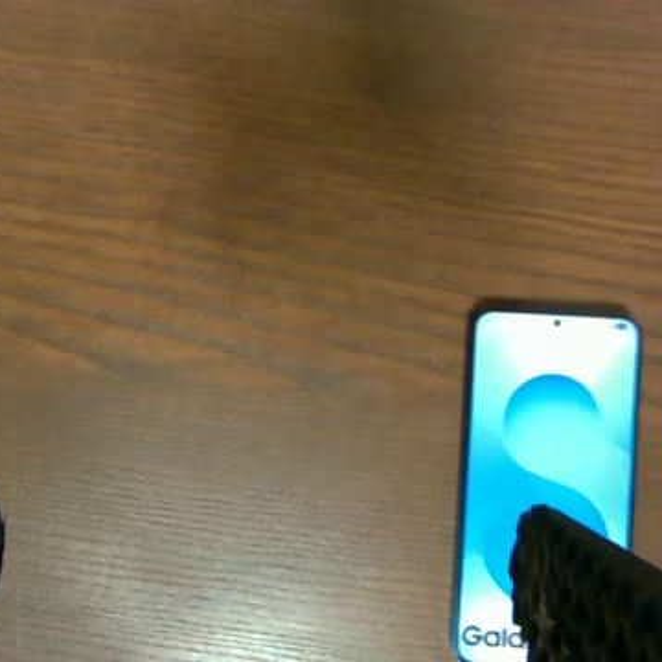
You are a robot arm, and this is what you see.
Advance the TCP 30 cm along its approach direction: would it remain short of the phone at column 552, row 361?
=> Nope.
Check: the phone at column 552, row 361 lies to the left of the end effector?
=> Nope.
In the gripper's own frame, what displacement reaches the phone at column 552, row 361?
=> 13.1 cm to the right, 5.5 cm down, 15.9 cm forward.
